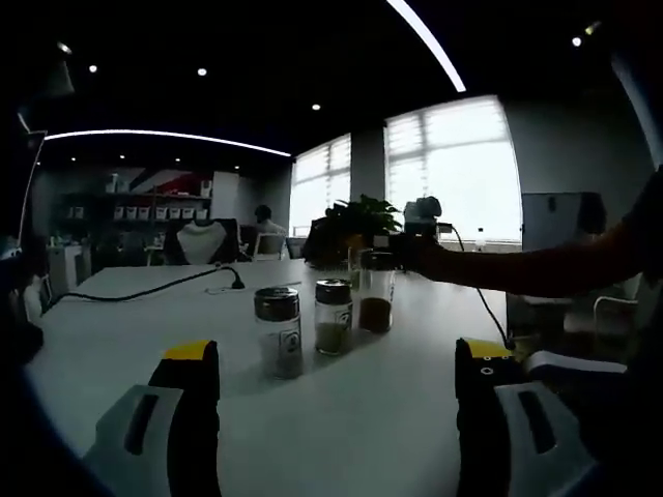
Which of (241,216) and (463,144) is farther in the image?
(241,216)

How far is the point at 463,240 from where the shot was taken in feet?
6.895

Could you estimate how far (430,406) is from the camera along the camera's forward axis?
138 millimetres

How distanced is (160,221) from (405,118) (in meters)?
4.851

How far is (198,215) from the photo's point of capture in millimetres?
4050

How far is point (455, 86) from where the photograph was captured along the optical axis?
1.577 meters

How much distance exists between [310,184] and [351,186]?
1095mm

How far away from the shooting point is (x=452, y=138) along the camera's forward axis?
210.1 cm

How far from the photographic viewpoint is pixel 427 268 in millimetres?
370

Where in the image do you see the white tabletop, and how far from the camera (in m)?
[343,413], 0.139 m

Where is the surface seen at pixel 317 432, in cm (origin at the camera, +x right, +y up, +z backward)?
(-1.6, -13.4, -11.6)

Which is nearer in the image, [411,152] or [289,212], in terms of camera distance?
[411,152]

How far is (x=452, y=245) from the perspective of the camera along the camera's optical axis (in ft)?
7.116

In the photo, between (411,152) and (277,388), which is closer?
(277,388)

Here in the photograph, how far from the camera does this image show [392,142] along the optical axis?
271.3 cm

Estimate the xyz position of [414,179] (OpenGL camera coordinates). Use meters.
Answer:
(0.943, 0.846, -2.507)

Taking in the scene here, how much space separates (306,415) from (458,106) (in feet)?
9.917

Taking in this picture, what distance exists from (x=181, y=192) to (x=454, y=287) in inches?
204.64
